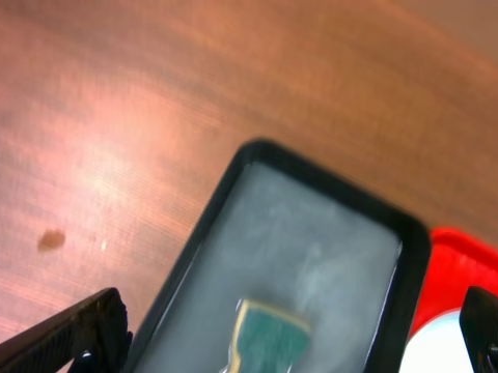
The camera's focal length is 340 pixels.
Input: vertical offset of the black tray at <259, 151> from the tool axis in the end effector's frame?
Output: Down 2.9 centimeters.
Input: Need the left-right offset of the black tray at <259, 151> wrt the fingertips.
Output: Left 3.0 centimeters.
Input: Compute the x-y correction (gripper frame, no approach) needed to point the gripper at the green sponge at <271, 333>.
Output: Left 1.8 centimeters, down 15.5 centimeters.
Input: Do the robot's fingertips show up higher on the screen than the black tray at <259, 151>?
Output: No.
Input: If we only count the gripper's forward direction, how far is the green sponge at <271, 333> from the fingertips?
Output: 12.2 centimeters.
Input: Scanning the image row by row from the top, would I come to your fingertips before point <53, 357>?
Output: Yes.
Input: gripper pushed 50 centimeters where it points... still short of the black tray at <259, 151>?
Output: No.
